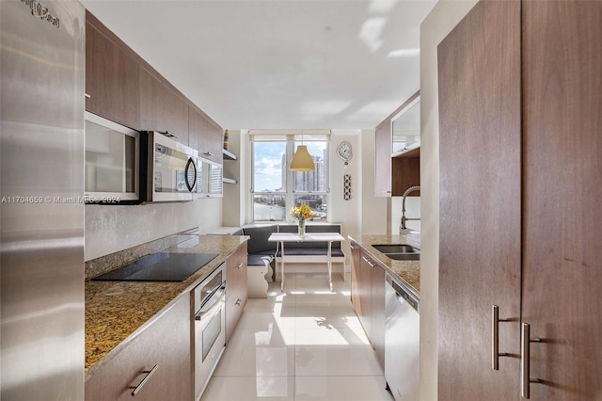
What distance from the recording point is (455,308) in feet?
3.41

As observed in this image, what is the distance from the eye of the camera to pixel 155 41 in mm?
1669

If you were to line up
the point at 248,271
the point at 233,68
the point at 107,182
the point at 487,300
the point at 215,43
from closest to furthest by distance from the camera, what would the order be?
1. the point at 487,300
2. the point at 107,182
3. the point at 215,43
4. the point at 233,68
5. the point at 248,271

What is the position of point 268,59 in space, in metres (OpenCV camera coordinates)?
(-0.21, -0.90, 1.90)

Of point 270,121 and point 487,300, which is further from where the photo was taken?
point 270,121

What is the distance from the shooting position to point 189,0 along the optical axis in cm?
132

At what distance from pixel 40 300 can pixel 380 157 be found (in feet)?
10.6

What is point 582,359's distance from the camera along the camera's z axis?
0.57 metres

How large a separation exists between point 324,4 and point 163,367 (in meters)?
1.81

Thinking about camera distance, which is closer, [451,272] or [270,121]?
[451,272]

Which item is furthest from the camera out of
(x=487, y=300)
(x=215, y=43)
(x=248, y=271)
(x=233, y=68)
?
(x=248, y=271)

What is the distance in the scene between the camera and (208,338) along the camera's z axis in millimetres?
2018

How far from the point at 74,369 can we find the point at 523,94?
1109 millimetres

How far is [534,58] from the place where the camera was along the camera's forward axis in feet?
2.25

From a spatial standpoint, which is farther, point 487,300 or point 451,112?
point 451,112

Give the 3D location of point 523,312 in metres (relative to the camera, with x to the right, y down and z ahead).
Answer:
(0.54, 0.27, 0.72)

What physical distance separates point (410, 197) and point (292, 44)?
2.17m

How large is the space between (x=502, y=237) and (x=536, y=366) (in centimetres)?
30

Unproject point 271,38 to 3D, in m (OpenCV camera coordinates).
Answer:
(-0.16, -0.90, 1.63)

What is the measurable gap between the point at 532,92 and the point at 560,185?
0.23 metres

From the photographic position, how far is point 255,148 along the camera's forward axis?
5.63 m

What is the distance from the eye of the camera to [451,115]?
1078 millimetres

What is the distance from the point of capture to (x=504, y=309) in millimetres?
786
